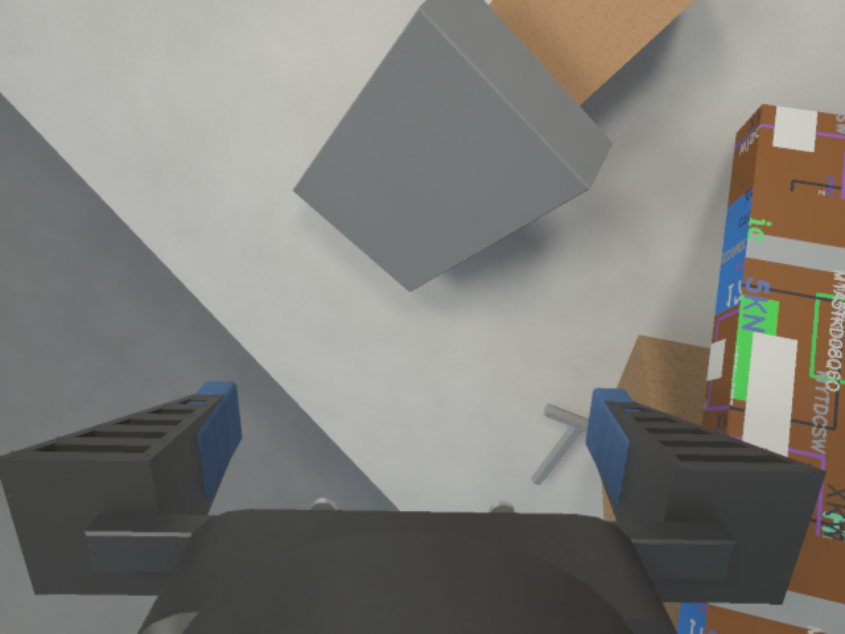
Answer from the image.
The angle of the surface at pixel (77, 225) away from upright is 0 deg.
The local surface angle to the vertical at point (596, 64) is 90 deg.
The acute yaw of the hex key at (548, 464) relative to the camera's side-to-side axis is 73 deg.
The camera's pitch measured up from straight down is 38 deg.
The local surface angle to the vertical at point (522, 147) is 65 deg.
